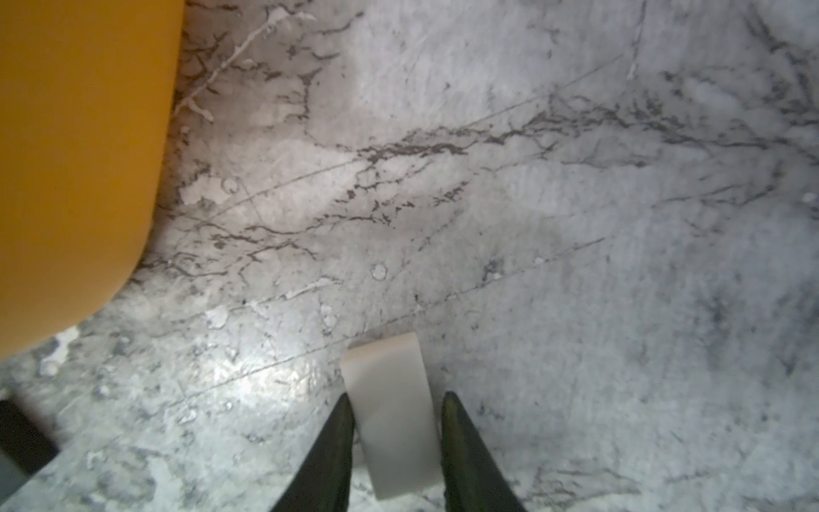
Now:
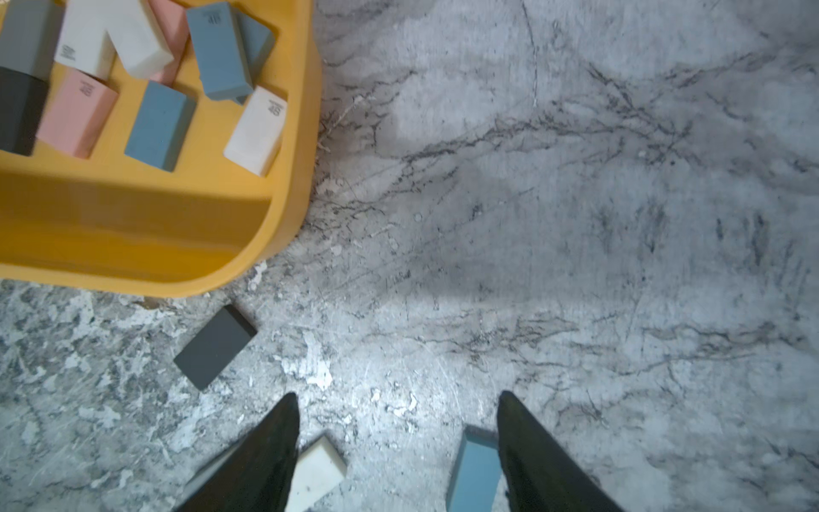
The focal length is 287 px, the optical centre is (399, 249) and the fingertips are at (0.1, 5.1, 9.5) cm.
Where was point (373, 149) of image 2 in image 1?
[302, 127]
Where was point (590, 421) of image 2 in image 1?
out of view
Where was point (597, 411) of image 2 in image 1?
out of view
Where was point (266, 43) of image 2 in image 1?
out of view
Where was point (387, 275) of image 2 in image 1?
[311, 373]
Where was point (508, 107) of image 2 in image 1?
[578, 74]
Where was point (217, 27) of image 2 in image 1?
out of view
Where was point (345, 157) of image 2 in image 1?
[243, 135]
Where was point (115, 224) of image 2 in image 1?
out of view
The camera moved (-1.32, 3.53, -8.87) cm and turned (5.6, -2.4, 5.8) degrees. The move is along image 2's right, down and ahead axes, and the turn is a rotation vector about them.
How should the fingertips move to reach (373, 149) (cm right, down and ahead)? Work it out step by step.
Same point in image 1: (302, 127)
Lens distortion: small
Without the rotation = (302, 127) rotated by (-5.6, 2.4, -5.8) degrees = (308, 169)
Shift in x = 308 − 373 = -65 px
Pixels from centre = 308 − 399 = -91 px
Depth = (focal length × move right − pixels from centre × move ahead) / shift = (287 × (-1.32) − (-91) × (-8.87)) / (-65) = (-378.84 − 807.17) / (-65) = -1186.01 / (-65) = 18.2 cm
Right of the camera ≈ -1.6 cm
Down from the camera ≈ -5.9 cm
From the fingertips = (right, down, depth) − fingertips = (-1.6, -5.9, 18.2) − (0.1, 5.1, 9.5) = (-1.7, -11.0, 8.7) cm
Would closing now pinch that exact spot? no
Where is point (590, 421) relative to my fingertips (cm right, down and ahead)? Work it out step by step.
Same point in image 1: out of view, so can't triangulate
Depth by eye ≈ 18.1 cm
Right of the camera ≈ 12.1 cm
Down from the camera ≈ 10.2 cm
From the fingertips = (right, down, depth) − fingertips = (12.1, 10.2, 18.1) − (0.1, 5.1, 9.5) = (12.0, 5.1, 8.6) cm
Would closing now pinch that exact spot? no
